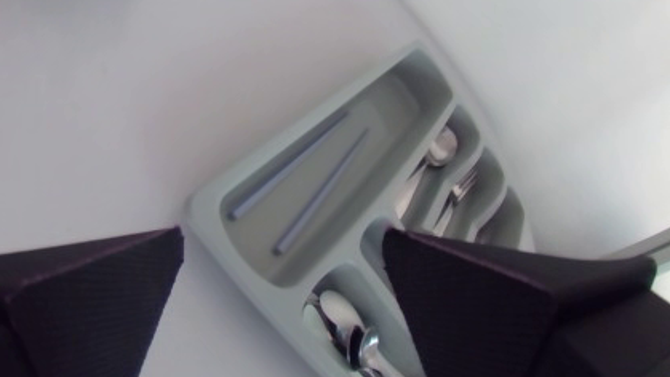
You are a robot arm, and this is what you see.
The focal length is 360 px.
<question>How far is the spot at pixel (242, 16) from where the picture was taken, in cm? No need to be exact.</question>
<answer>32 cm</answer>
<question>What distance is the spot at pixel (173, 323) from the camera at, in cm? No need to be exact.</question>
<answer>19 cm</answer>
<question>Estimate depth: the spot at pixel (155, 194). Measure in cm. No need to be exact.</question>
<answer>21 cm</answer>
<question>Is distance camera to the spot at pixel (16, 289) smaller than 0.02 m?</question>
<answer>no</answer>
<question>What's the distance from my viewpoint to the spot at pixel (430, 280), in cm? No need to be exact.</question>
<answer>8 cm</answer>
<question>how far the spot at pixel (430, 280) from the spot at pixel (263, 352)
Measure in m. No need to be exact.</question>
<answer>0.18 m</answer>
